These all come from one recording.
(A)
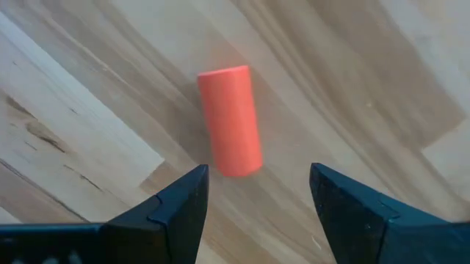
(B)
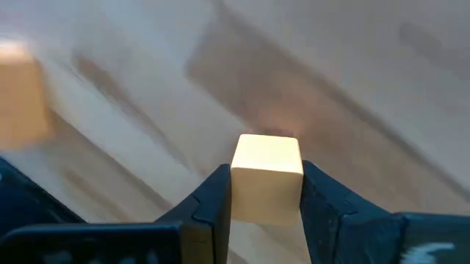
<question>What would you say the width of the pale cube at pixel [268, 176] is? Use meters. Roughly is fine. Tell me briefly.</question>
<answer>Just about 0.03 metres.</answer>
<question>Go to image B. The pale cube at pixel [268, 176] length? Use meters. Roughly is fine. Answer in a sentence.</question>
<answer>I'd put the pale cube at pixel [268, 176] at 0.04 metres.</answer>
